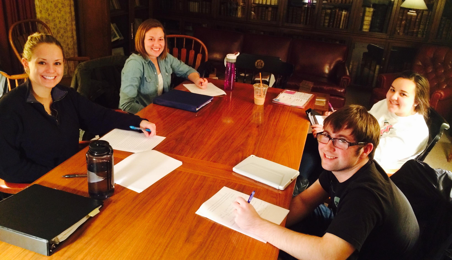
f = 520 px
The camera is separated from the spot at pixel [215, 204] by 5.9 ft.
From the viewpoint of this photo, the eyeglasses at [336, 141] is 6.1 ft away.
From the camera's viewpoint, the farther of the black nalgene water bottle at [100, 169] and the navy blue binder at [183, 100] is the navy blue binder.
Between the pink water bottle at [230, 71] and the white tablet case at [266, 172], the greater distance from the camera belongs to the pink water bottle.
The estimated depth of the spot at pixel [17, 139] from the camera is 6.7 ft.
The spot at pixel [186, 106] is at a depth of 8.6 ft.
